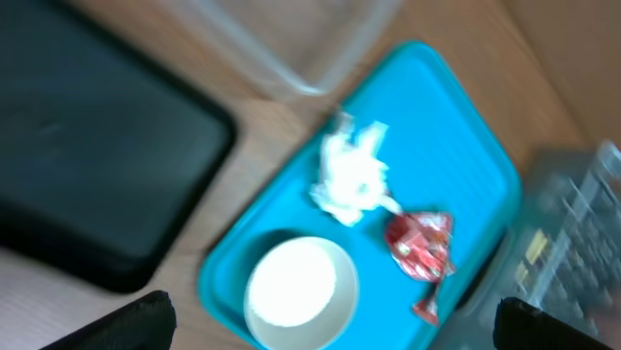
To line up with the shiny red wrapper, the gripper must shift right.
